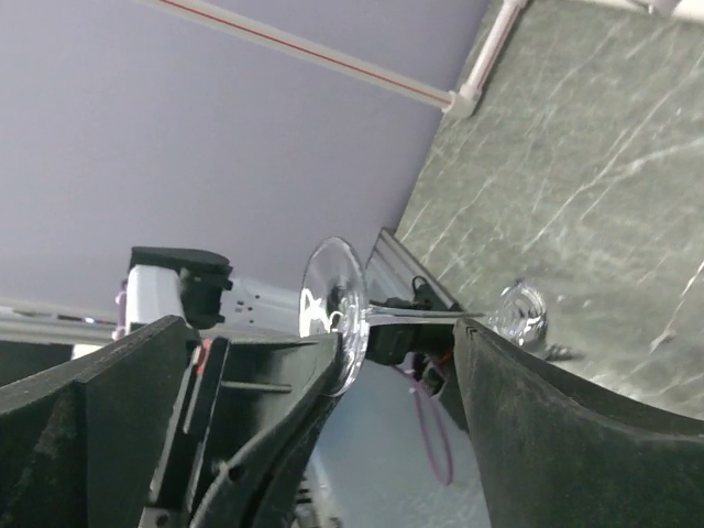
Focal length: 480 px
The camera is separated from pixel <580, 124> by 576 mm.
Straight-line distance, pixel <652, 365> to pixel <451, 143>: 472 mm.
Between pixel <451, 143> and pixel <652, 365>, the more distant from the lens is pixel <451, 143>.
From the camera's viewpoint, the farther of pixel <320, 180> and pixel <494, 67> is pixel <320, 180>.
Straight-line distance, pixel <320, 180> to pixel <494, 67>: 339 mm.
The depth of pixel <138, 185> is 783 mm.
